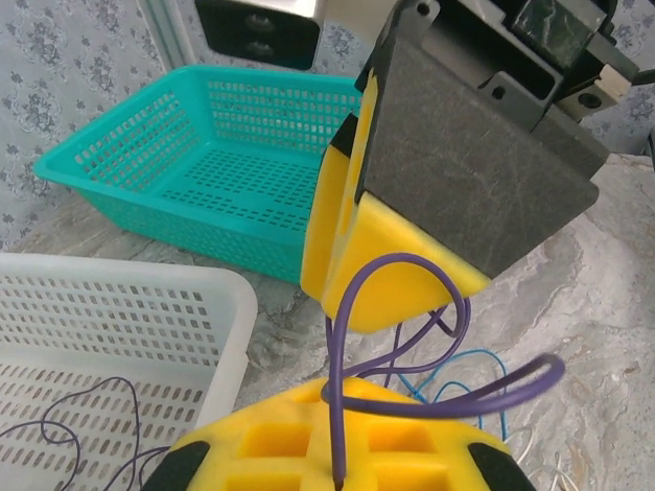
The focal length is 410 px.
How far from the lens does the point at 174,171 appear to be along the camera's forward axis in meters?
0.564

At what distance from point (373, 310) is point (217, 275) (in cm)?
19.7

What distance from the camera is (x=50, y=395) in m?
0.344

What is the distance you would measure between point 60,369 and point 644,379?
479 millimetres

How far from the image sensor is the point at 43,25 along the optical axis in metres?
0.518

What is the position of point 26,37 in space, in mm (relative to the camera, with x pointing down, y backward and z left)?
(-256, -504, 369)

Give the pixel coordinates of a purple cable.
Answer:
(348, 309)

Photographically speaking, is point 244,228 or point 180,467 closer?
point 180,467

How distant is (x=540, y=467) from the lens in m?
0.270

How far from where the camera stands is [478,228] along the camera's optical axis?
92mm

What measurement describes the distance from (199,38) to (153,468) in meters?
0.646

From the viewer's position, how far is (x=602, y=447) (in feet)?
0.898

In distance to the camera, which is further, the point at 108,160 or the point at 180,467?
the point at 108,160

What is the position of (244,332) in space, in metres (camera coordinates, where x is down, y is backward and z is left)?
(0.053, -0.249, 0.050)

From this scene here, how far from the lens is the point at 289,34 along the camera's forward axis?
0.473 feet

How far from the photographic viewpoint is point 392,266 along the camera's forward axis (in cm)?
9.3

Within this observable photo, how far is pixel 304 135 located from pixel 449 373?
350 millimetres
